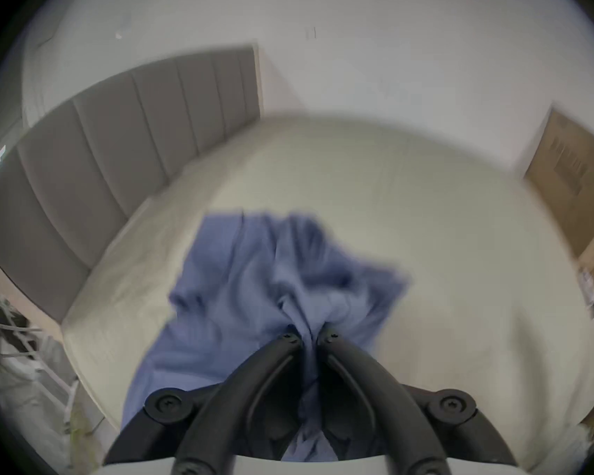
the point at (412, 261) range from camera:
26.6 cm.
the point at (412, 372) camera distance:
16.8 cm.
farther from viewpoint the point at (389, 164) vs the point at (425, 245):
The point at (389, 164).
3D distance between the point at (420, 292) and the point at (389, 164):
35.5 cm.
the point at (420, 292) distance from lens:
23.4 cm.
